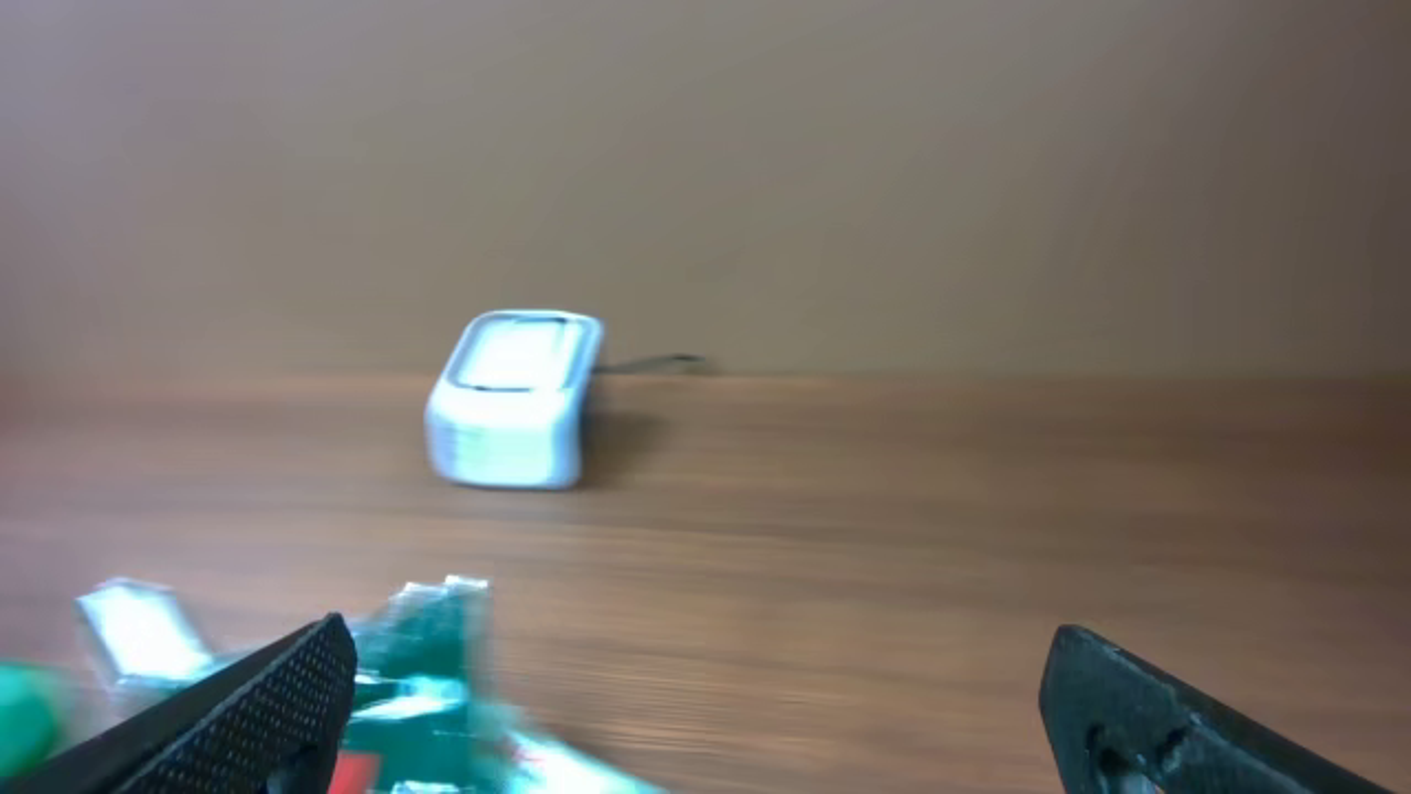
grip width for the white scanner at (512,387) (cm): 10.5
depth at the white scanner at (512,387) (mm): 492
